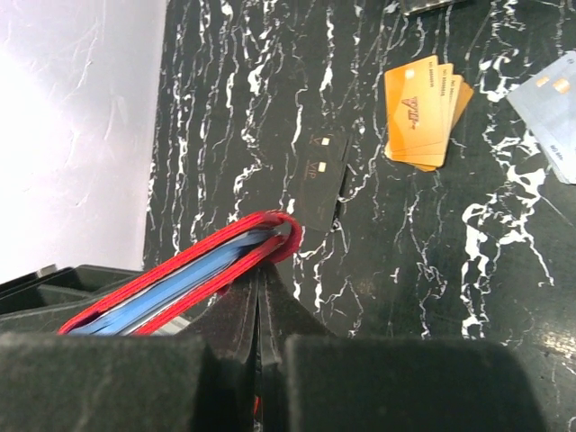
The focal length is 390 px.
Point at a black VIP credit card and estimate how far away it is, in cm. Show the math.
Pixel: (322, 152)
Edges: (313, 228), (324, 132)
Apparent size = √((324 - 313)² + (228 - 132)²) = 97 px
Actual size ≈ 11.6 cm
Depth = focal length × actual size / apparent size = 390 × 11.6 / 97 = 46.6 cm
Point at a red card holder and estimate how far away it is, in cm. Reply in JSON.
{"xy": [280, 247], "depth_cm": 13.2}
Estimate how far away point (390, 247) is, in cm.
41.4
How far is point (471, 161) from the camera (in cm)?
36.1
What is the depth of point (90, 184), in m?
0.678
